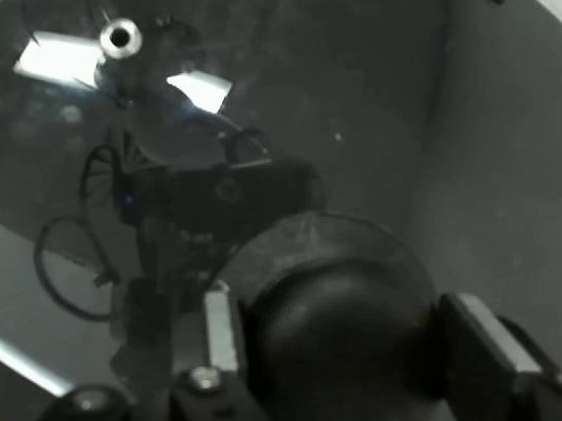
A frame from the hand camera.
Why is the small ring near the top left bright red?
It isn't red; it's silvery.
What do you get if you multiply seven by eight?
Seven times eight is fifty-six.
camera to the surface at (170, 152) distance pls
Use inches. No need to be exact.
Roughly 8 inches from the viewpoint.
depth from camera for the point seen at (346, 348)
Use inches. No need to be exact.
It's roughly 6 inches from the lens.
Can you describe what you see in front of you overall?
I'm looking closely at a dark, glossy surface with reflections of equipment, cables and bright lights on it. A large, rounded black shape sits low in the view between my gripper fingers. There is also a small metallic ring with a dark hole near the top left.
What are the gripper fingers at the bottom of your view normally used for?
Grasping and holding objects.
